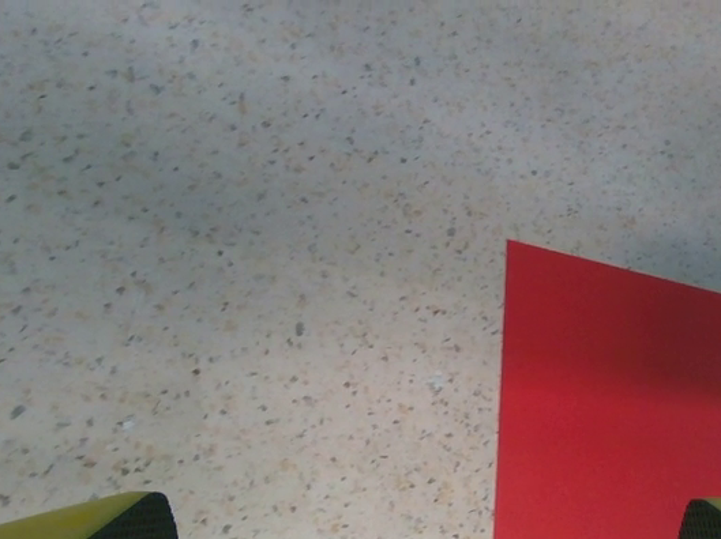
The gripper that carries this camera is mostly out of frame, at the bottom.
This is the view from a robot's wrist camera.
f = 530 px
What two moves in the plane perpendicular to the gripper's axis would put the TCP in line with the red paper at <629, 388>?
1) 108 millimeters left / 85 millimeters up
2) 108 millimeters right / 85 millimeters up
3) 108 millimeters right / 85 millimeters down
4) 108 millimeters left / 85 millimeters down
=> 3)
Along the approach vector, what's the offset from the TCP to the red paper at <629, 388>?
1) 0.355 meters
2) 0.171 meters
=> 2)
